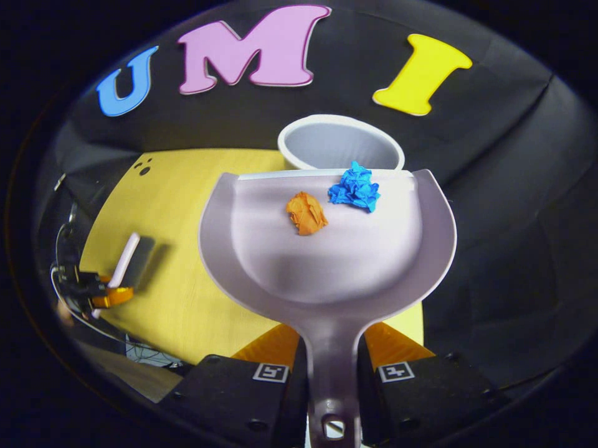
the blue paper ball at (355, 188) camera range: 7 inches.
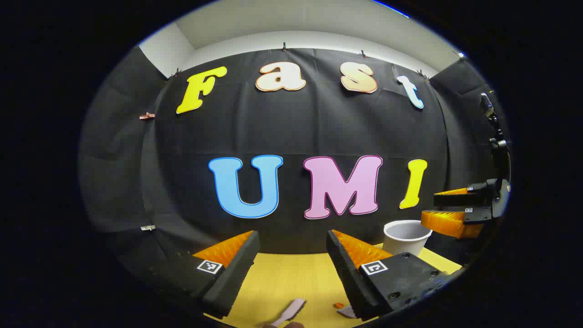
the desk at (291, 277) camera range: 12 inches.
